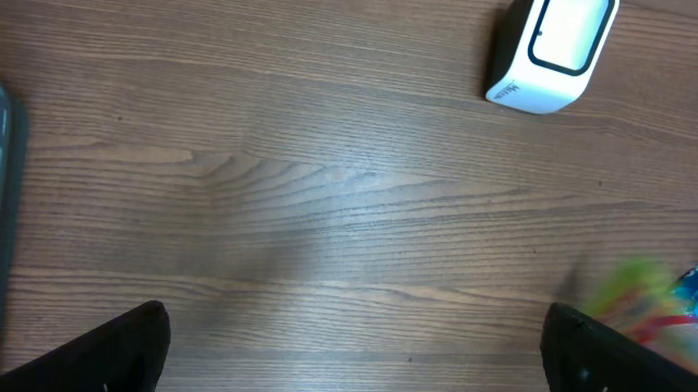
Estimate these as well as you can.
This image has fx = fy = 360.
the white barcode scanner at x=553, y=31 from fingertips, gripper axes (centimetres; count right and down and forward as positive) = (20, -7, 31)
